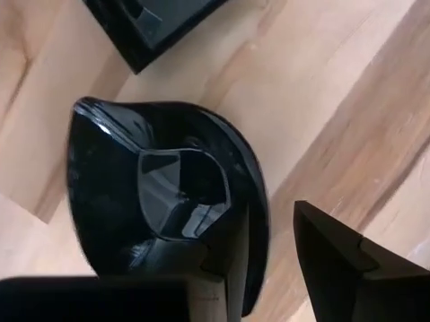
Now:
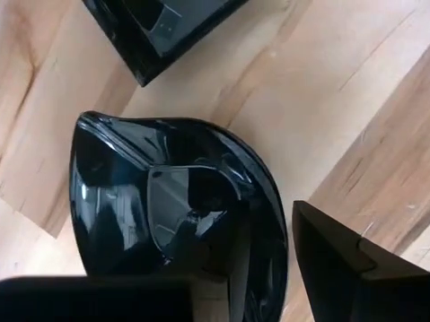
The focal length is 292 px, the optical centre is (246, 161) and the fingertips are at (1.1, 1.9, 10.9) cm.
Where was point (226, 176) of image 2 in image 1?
[213, 158]
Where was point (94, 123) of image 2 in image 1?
[90, 108]
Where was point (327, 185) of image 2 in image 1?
[303, 163]
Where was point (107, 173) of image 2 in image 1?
[101, 156]
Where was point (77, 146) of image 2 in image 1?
[75, 130]
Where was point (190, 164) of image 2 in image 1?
[179, 147]
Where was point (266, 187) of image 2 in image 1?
[251, 167]
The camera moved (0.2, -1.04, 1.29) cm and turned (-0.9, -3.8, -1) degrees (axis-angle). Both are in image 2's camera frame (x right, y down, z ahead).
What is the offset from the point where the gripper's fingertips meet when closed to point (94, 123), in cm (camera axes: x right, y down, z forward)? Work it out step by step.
In image 1: (90, 108)
Lens distortion: small
With the camera's turn undone = (90, 108) rotated by (0.9, 3.8, 1) degrees = (115, 103)
Parallax in x = 115 - 94 = 21 px
Pixels from centre = 115 - 246 = -131 px
Depth = (focal length * move right - pixels from centre * move ahead) / parallax = (292 * 0.2 - (-131) * 1.29) / 21 = (58.4 - (-168.99)) / 21 = 227.39 / 21 = 10.8 cm
Right of the camera = (x - centre x) * depth / focal length = (94 - 246) * 10.8 / 292 = -5.6 cm
Down from the camera = (y - centre y) * depth / focal length = (123 - 161) * 10.8 / 292 = -1.4 cm
From the fingertips = (right, down, depth) - fingertips = (-5.6, -1.4, 10.8) - (1.1, 1.9, 10.9) = (-6.7, -3.3, -0.1) cm
Between the fingers? no
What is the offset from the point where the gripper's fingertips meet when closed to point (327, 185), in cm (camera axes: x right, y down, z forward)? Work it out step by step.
In image 1: (303, 163)
Lens distortion: small
With the camera's turn undone = (303, 163) rotated by (0.9, 3.8, 1) degrees = (323, 160)
Parallax in y = 160 - 185 = -25 px
Pixels from centre = 160 - 161 = -1 px
Depth = (focal length * move down - pixels from centre * move ahead) / parallax = (292 * (-1.04) - (-1) * 1.29) / (-25) = (-303.68 - (-1.29)) / (-25) = -302.39 / (-25) = 12.1 cm
Right of the camera = (x - centre x) * depth / focal length = (327 - 246) * 12.1 / 292 = 3.4 cm
Down from the camera = (y - centre y) * depth / focal length = (185 - 161) * 12.1 / 292 = 1.0 cm
From the fingertips = (right, down, depth) - fingertips = (3.4, 1.0, 12.1) - (1.1, 1.9, 10.9) = (2.3, -0.9, 1.2) cm
Between the fingers? maybe
